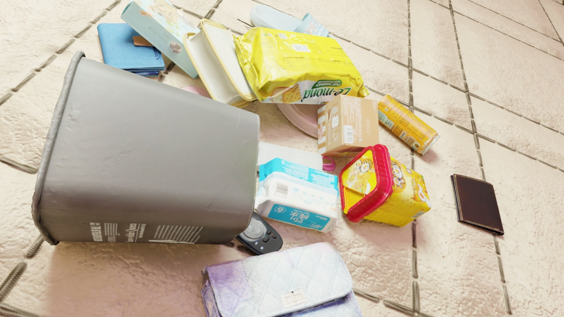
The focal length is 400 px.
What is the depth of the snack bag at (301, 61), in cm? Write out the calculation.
Endpoints: (241, 69), (357, 69)
Actual span ≈ 22.0 cm
Span in the image = 357 − 241 = 116 px
Distance from the camera = focal length × actual span ÷ span in the image = 400 × 22.0 ÷ 116 = 75.9 cm
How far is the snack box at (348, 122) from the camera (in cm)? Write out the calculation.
Endpoints: (348, 95), (348, 157)
Actual span ≈ 11.4 cm
Span in the image = 157 − 95 = 62 px
Distance from the camera = focal length × actual span ÷ span in the image = 400 × 11.4 ÷ 62 = 73.5 cm
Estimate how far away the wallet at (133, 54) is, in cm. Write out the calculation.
Endpoints: (98, 37), (162, 58)
Actual span ≈ 12.7 cm
Span in the image = √((162 − 98)² + (58 − 37)²) = 67 px
Distance from the camera = focal length × actual span ÷ span in the image = 400 × 12.7 ÷ 67 = 75.8 cm
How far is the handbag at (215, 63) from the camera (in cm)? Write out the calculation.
Endpoints: (201, 19), (244, 106)
Actual span ≈ 18.6 cm
Span in the image = √((244 − 201)² + (106 − 19)²) = 97 px
Distance from the camera = focal length × actual span ÷ span in the image = 400 × 18.6 ÷ 97 = 76.7 cm
